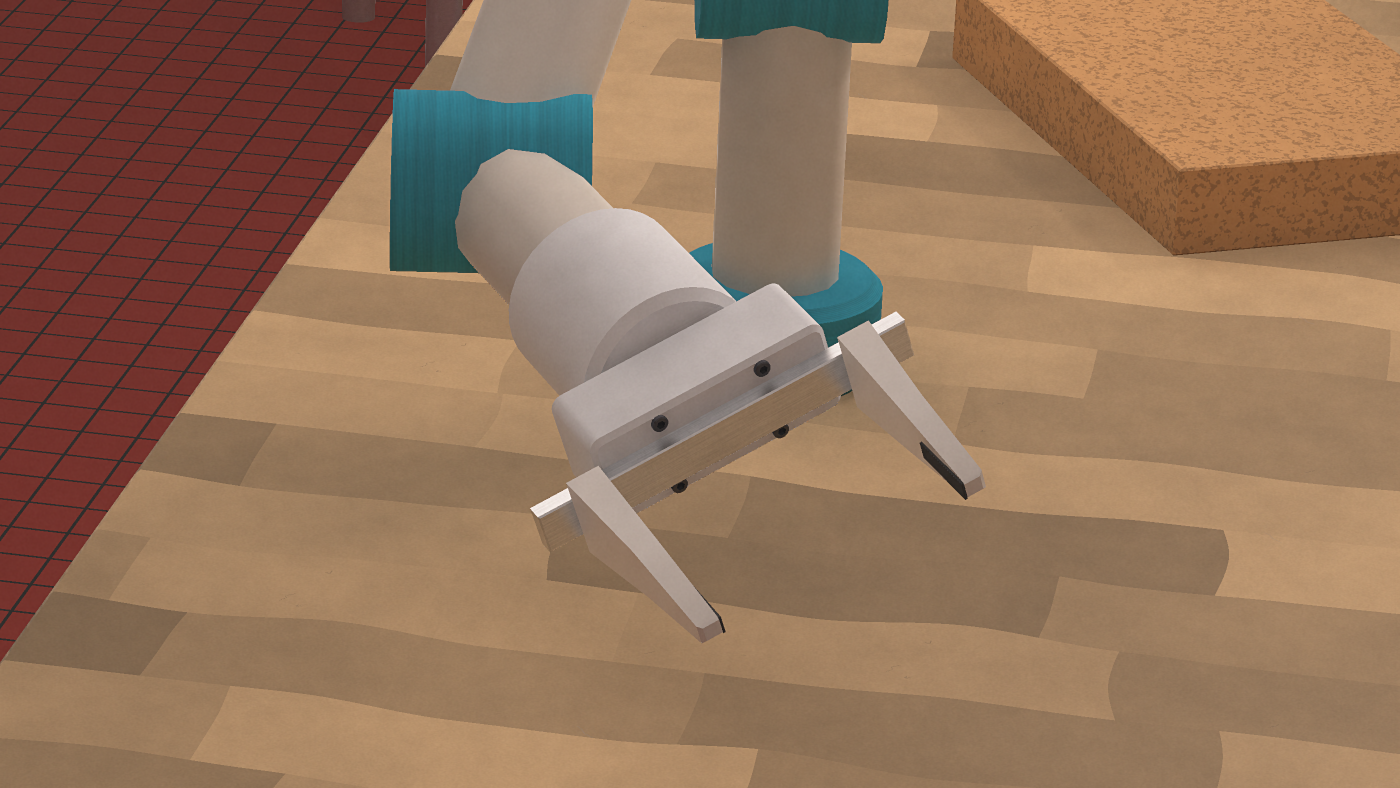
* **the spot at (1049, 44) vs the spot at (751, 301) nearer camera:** spot at (751, 301)
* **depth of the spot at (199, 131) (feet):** 12.0
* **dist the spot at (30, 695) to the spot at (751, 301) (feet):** 0.8
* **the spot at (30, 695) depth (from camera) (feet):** 4.4
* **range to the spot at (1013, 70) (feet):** 6.0
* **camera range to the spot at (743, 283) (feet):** 5.1
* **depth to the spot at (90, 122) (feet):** 12.1
